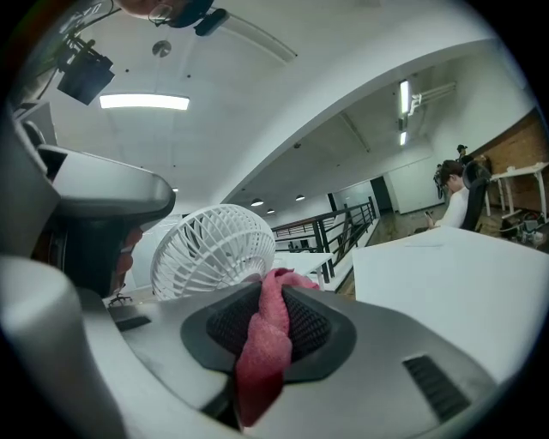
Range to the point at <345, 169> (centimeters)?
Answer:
538 cm
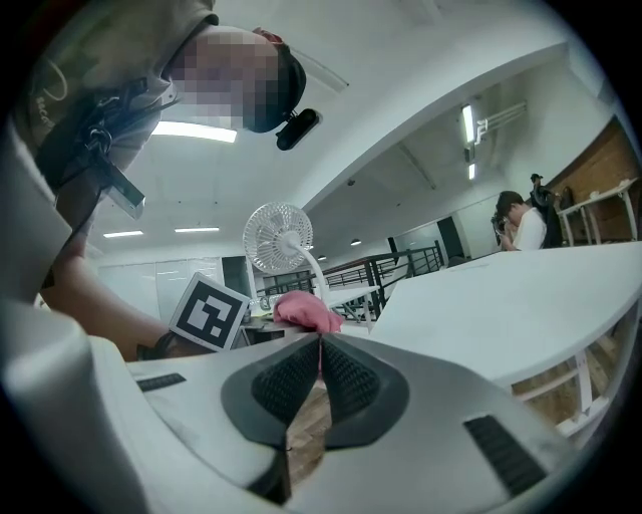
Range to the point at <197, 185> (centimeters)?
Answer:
285 cm
